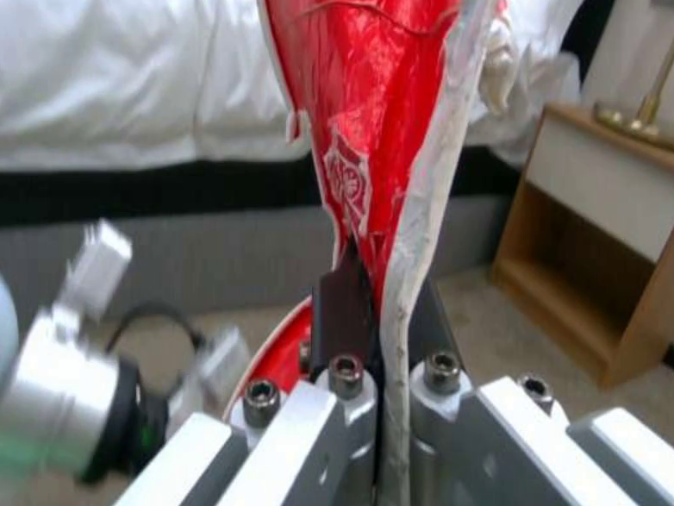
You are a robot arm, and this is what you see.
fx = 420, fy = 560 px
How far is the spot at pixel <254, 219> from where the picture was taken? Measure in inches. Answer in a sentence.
From the viewpoint of this photo, the spot at pixel <254, 219> is 35.3 in away.

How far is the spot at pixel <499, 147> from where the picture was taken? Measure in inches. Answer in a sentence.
From the viewpoint of this photo, the spot at pixel <499, 147> is 47.2 in away.

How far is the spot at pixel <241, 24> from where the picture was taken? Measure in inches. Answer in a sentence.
From the viewpoint of this photo, the spot at pixel <241, 24> is 28.3 in away.

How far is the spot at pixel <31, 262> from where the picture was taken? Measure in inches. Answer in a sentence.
From the viewpoint of this photo, the spot at pixel <31, 262> is 29.1 in away.

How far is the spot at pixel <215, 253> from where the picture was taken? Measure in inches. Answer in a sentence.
From the viewpoint of this photo, the spot at pixel <215, 253> is 34.9 in away.

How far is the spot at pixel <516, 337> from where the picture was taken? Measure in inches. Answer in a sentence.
From the viewpoint of this photo, the spot at pixel <516, 337> is 45.0 in away.

